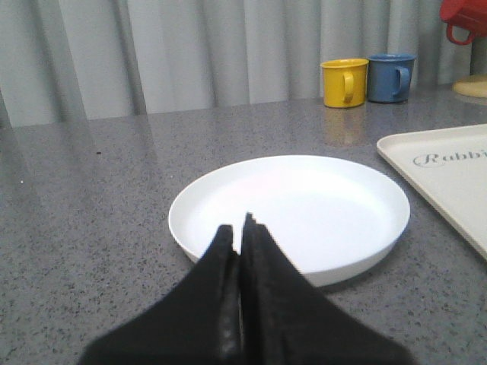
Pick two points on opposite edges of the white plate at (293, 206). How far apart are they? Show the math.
Real size ≈ 17.9 cm
Edge pixels: (179, 193), (399, 236)
Size in the image = √((399 - 179)² + (236 - 193)²) = 224 px
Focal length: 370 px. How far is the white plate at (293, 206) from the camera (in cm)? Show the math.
Depth = focal length · real size / size in the image = 370 · 17.9 / 224 = 29.6 cm
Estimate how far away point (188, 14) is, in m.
0.646
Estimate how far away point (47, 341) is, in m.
0.212
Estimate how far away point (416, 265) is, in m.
0.239
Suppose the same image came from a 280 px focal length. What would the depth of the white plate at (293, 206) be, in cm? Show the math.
Depth = focal length · real size / size in the image = 280 · 17.9 / 224 = 22.4 cm
